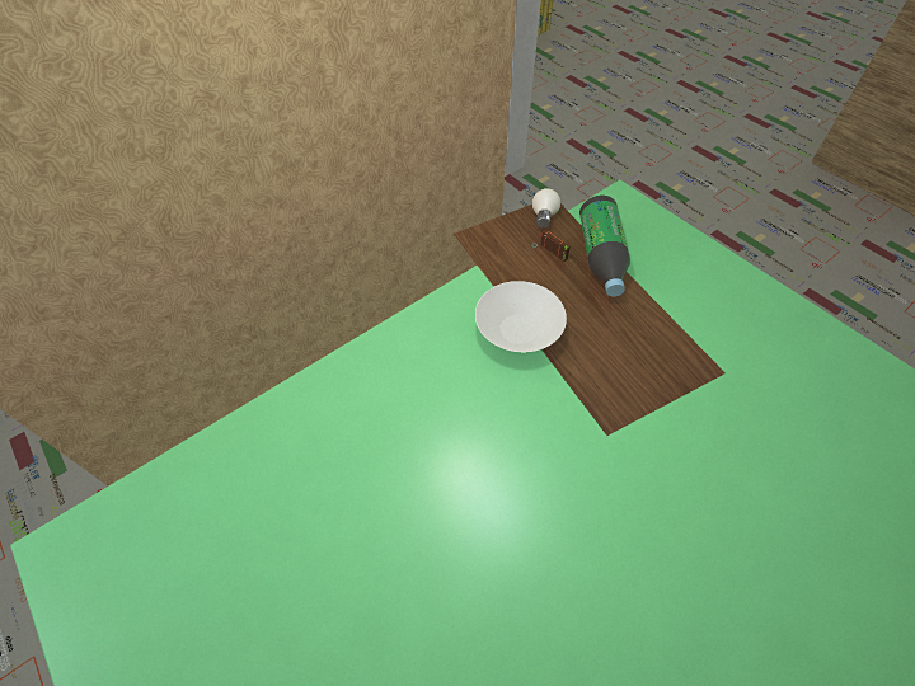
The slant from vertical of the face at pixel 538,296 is 45 deg.
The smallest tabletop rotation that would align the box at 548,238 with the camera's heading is 40 deg.
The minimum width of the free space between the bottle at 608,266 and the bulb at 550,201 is 4.0 centimeters.
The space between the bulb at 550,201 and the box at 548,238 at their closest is 2.2 centimeters.
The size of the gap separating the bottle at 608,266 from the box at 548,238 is 2.8 centimeters.
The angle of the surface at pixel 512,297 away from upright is 49 deg.
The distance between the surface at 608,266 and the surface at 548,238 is 13.1 centimeters.
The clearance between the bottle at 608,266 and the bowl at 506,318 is 8.3 centimeters.
